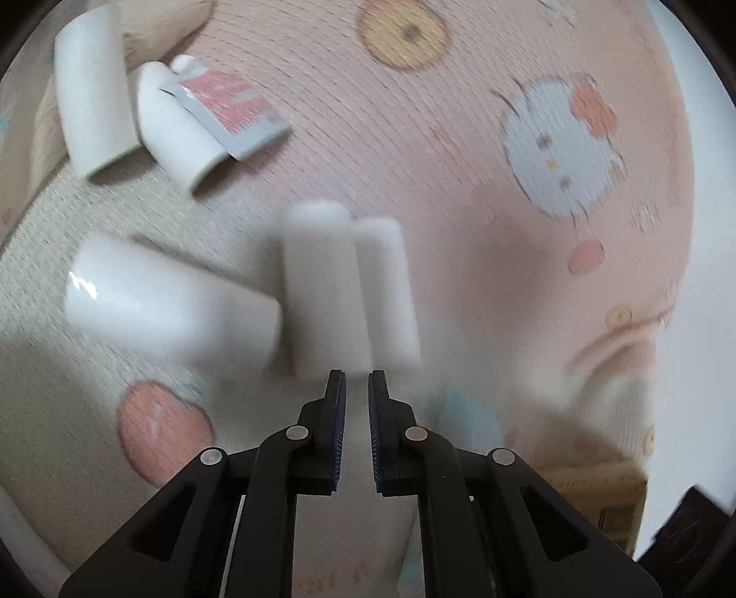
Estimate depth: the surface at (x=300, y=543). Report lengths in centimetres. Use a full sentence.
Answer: Measured from the camera, the surface at (x=300, y=543) is 13.3 centimetres away.
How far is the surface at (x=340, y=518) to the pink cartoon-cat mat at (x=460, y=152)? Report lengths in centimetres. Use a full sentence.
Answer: The Euclidean distance from the surface at (x=340, y=518) to the pink cartoon-cat mat at (x=460, y=152) measures 29.5 centimetres.
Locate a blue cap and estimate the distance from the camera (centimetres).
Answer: This photo doesn't show any blue cap.
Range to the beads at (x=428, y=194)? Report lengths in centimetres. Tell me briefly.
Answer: I don't see the beads anywhere in the frame.
